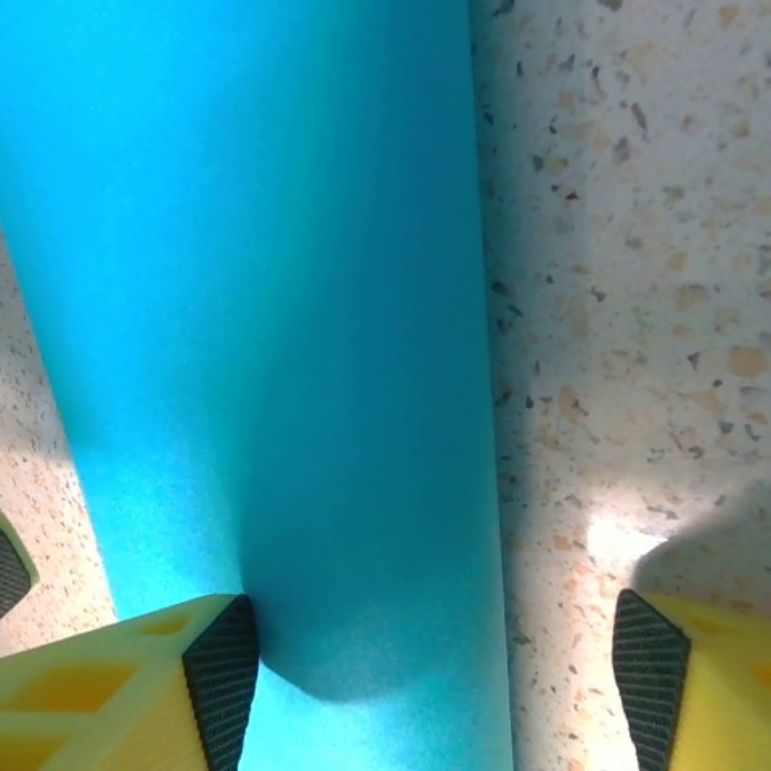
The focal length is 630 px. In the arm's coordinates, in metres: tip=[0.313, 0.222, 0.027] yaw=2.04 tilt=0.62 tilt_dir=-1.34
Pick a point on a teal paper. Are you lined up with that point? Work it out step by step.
Teal paper: at (233, 183)
Where the gripper would land if lowered vertically: (435, 625)
Gap right in the image ≈ -0.014 m
Gap up in the image ≈ 0.062 m
Image right, in the arm's axes = (cos(yaw), sin(yaw)) = (cos(2.04), sin(2.04)) = (-0.452, 0.892)
Image up, in the arm's axes = (-sin(yaw), cos(yaw)) = (-0.892, -0.452)
Move = gap right × image right + gap up × image up = -0.014 × (-0.452, 0.892) + 0.062 × (-0.892, -0.452) = (-0.049, -0.041) m
Goal = tip + move = (0.313, 0.222) + (-0.049, -0.041) = (0.264, 0.181) m
Distance to move = √((-0.049)² + (-0.041)²) = 0.064 m
Lined up (within 0.02 m)? 0.064 ≥ 0.02, so no
